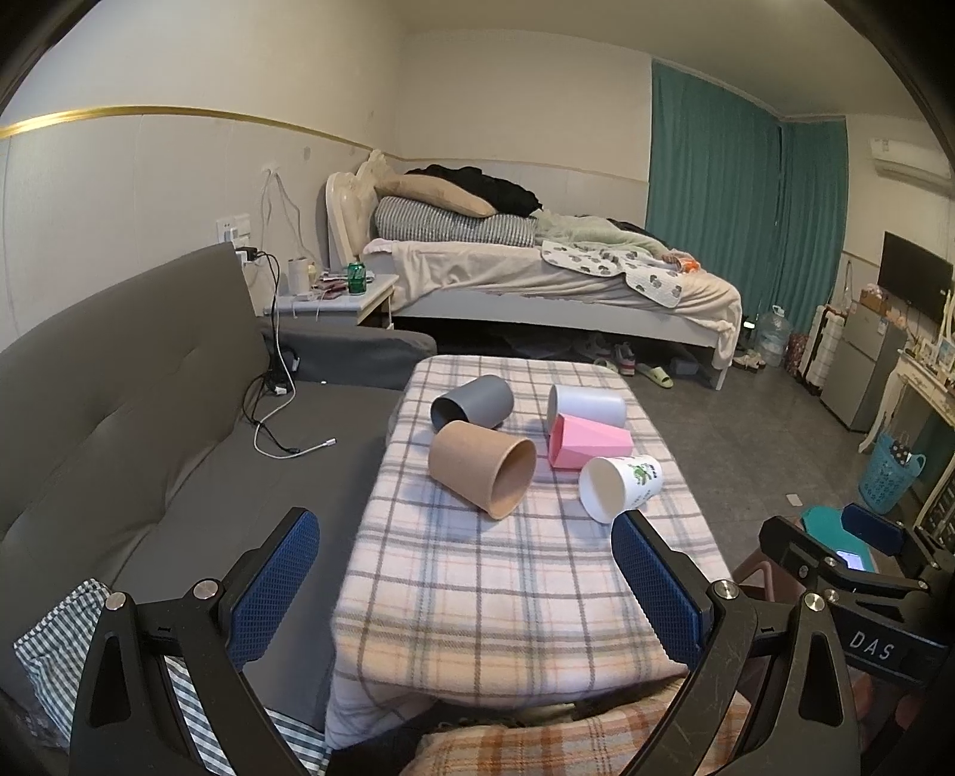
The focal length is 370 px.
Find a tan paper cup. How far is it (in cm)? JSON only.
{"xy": [489, 467], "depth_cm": 34.0}
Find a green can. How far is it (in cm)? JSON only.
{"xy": [356, 270], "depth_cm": 119.8}
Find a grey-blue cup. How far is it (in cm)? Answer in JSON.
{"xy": [485, 400], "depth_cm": 47.5}
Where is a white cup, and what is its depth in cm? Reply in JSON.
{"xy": [615, 486], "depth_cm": 34.9}
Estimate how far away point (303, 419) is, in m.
0.860
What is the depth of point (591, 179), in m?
2.547
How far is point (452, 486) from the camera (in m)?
0.380
